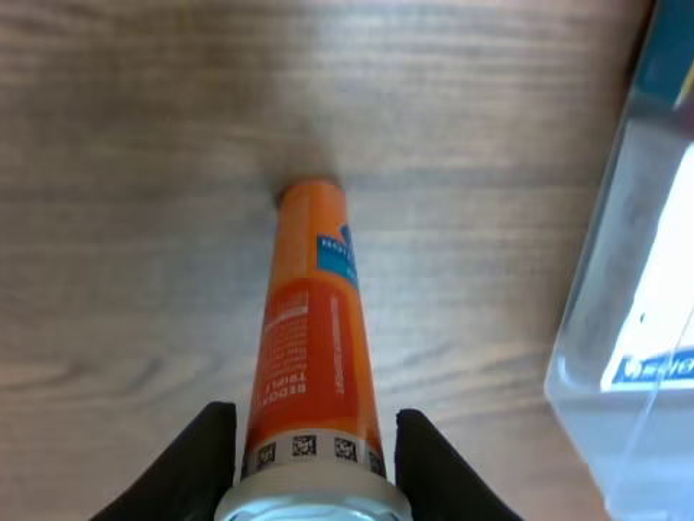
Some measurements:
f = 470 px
nearest pick (the point at [266, 152], the point at [428, 391]) ... The point at [266, 152]
which nearer the point at [540, 119] or the point at [521, 319] ... The point at [540, 119]
extra depth of the point at [516, 282] over the point at [68, 151] ... 5.3 cm
depth reading for the point at [596, 204] ... 20.7 cm
true distance the point at [428, 391] to the point at [68, 151] ... 20.2 cm
